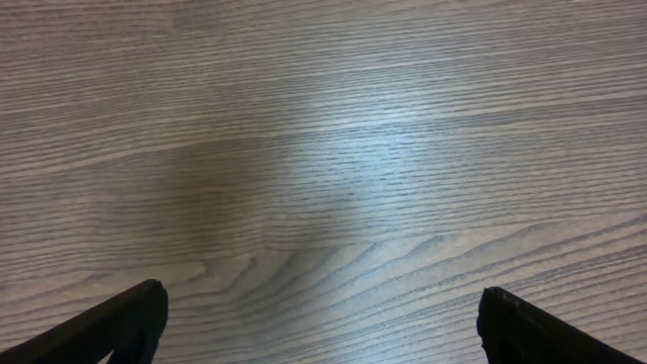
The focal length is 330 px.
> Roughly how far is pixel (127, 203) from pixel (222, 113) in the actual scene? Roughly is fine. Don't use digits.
ten centimetres
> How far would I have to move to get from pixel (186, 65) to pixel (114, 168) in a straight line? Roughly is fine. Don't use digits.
nine centimetres
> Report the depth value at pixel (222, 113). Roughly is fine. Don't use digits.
twenty-five centimetres
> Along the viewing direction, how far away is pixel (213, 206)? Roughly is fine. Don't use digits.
twenty-five centimetres
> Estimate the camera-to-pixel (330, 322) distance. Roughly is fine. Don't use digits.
twenty-six centimetres
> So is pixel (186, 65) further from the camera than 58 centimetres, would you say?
no
